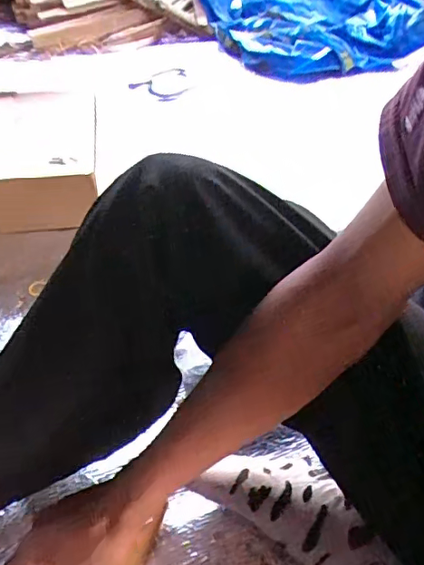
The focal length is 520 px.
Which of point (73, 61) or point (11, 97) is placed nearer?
point (11, 97)

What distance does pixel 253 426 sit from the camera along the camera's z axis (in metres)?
0.40

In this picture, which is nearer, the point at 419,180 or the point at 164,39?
the point at 419,180

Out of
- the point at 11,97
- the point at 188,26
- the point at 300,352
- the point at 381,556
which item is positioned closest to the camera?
the point at 300,352

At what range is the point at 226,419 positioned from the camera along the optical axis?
38.9 centimetres

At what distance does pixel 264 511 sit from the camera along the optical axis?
469 millimetres

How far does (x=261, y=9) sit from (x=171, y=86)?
1.230 feet

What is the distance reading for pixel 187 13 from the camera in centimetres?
133.1

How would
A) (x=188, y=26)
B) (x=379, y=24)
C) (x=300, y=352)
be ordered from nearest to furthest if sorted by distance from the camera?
1. (x=300, y=352)
2. (x=379, y=24)
3. (x=188, y=26)

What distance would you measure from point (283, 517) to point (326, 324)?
0.21m

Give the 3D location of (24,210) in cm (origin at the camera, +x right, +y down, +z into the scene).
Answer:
(-27.8, -10.6, 77.2)

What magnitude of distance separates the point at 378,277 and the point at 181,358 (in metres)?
0.33

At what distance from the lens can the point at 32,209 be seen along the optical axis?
0.77 meters

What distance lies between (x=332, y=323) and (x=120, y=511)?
0.21 meters

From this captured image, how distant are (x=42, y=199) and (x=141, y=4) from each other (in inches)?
30.48

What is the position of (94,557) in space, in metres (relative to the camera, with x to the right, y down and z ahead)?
(-0.086, 0.201, 0.389)

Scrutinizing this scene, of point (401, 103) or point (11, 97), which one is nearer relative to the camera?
point (401, 103)

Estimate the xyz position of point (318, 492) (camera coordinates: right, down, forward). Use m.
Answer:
(0.098, 0.194, 0.486)

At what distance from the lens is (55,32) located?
1265mm

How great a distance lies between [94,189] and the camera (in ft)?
2.49

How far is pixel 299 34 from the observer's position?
1197 millimetres

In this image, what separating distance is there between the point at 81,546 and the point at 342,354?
23.9cm

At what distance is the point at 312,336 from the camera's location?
14.52 inches
